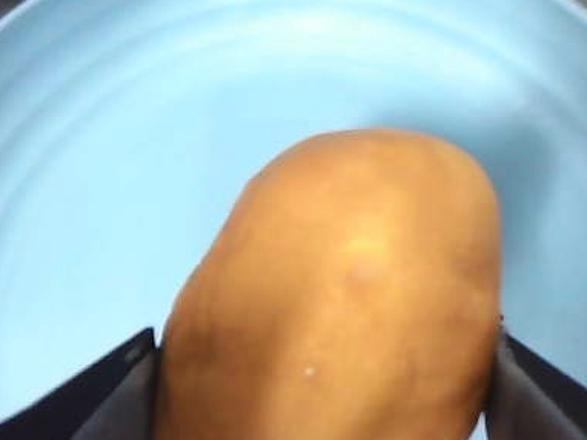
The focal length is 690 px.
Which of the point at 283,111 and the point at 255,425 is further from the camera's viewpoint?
the point at 283,111

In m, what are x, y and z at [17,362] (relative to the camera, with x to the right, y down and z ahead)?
(-0.066, 0.034, 0.171)

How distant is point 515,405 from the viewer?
0.11 metres

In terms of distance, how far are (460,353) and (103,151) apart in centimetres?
10.7

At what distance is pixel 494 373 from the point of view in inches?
4.59

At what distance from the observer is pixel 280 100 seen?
0.568 ft

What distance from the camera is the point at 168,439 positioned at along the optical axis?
0.11 metres

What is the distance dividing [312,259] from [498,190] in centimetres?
8.0

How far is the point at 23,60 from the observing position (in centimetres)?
16.7

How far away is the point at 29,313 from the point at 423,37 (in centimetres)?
11.7

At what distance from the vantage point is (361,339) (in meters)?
0.10

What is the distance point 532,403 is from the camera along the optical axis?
103mm

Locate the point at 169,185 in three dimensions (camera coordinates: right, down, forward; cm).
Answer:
(-3.1, -0.9, 17.3)

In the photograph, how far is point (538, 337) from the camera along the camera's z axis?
161mm

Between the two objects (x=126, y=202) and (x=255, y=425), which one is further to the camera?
(x=126, y=202)

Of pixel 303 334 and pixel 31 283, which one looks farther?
pixel 31 283

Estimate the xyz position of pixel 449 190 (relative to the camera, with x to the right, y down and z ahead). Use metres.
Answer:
(0.026, -0.005, 0.114)

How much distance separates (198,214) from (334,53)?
0.172 ft

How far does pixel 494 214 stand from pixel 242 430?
0.189 ft

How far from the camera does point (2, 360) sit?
0.562ft
